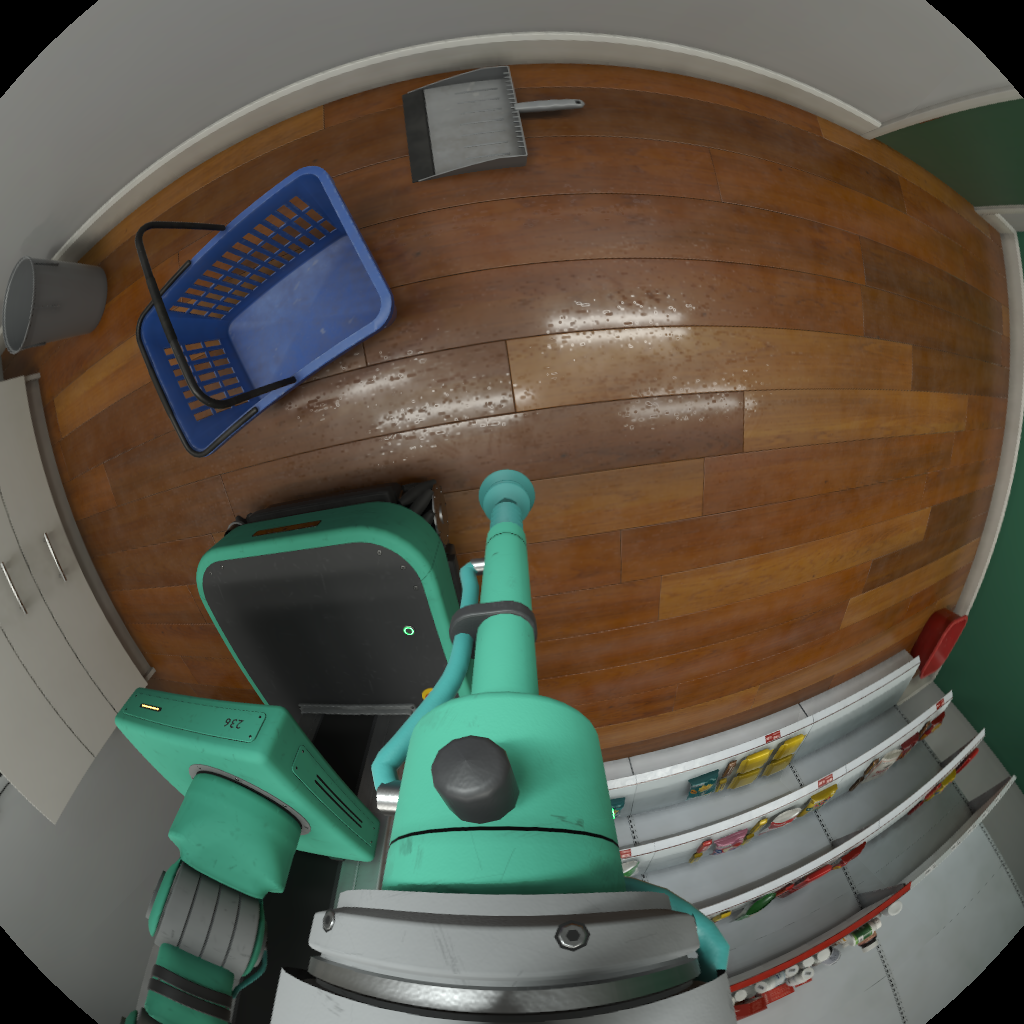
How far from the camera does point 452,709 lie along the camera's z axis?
71mm

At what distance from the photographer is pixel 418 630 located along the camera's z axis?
2.003 ft

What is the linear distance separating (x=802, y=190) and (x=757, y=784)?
202.3 centimetres

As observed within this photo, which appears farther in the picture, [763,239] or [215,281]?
[763,239]

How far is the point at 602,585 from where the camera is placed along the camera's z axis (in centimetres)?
90.0

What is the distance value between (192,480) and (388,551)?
2.159 ft

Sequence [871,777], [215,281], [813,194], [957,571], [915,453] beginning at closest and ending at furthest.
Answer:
1. [215,281]
2. [813,194]
3. [915,453]
4. [871,777]
5. [957,571]

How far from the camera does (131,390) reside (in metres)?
0.651

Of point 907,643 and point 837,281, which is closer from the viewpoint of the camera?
point 837,281

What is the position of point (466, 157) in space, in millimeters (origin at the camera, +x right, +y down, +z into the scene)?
(-86, -667, 532)

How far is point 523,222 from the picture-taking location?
597 millimetres

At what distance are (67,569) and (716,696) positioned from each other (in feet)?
7.288

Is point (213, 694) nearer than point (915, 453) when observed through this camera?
No

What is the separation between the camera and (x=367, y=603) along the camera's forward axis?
58.8 centimetres

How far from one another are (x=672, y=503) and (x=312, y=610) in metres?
0.748

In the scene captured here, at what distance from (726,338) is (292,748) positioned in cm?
98.3

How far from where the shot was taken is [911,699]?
1.226 meters

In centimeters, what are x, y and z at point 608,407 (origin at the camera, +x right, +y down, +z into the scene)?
(18.8, -20.4, 74.1)

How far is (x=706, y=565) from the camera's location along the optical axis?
893 mm

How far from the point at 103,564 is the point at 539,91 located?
1829 mm

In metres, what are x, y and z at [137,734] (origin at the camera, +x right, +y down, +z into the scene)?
(-0.472, 0.280, 0.281)

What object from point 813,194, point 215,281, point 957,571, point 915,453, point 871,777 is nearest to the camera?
point 215,281

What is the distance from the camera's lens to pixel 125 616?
92.6cm
